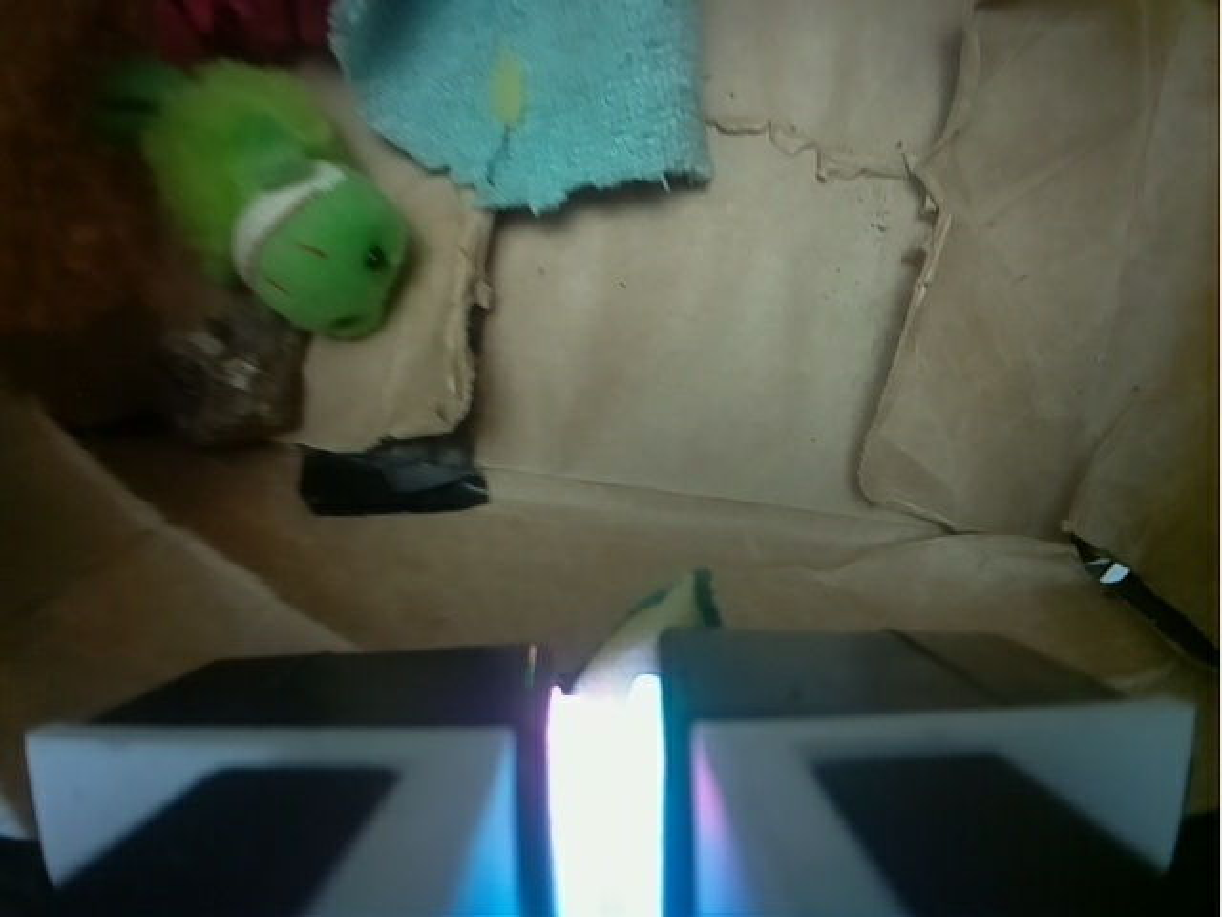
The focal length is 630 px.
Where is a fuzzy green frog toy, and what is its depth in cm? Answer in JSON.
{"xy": [260, 191], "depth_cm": 12.0}
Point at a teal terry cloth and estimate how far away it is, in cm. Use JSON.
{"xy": [604, 71], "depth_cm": 12.4}
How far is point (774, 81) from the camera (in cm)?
14.1
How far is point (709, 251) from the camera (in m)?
0.152
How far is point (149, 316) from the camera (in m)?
0.151
